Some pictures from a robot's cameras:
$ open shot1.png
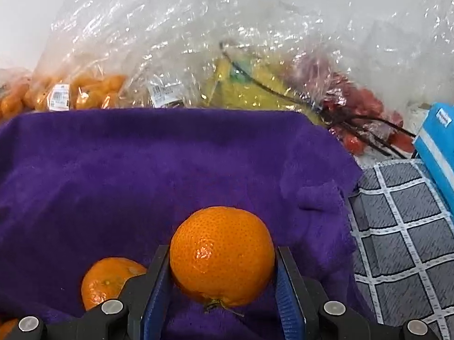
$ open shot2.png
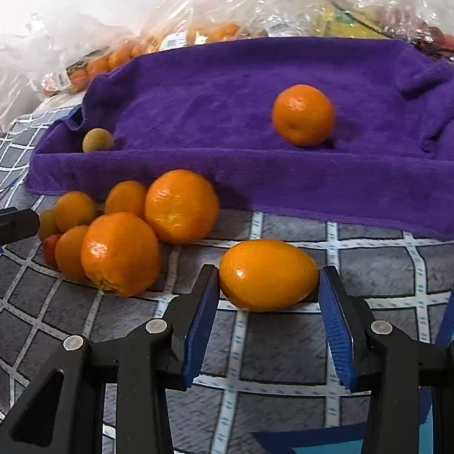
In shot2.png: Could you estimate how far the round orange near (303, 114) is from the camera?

approximately 6.7 inches

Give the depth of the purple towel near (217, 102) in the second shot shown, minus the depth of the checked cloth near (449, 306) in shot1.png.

5.0 inches

